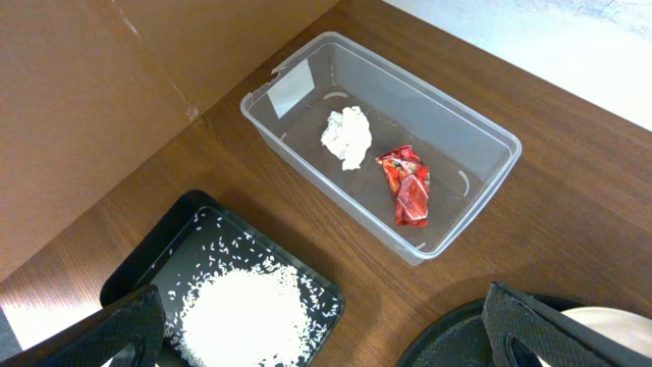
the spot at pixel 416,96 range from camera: 447 mm
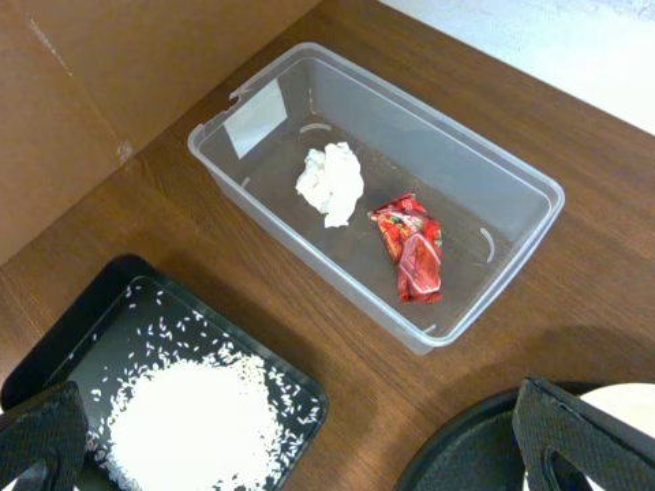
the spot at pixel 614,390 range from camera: 362 mm
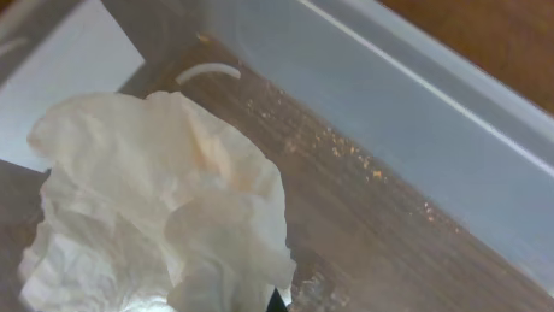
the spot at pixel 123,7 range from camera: 173 mm
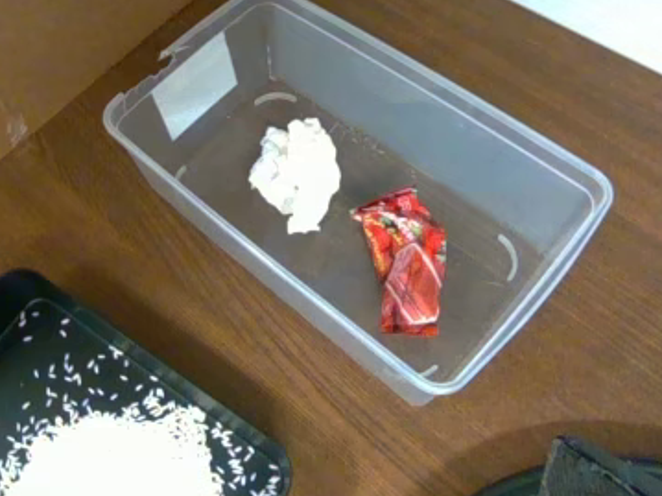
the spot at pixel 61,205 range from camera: 505 mm
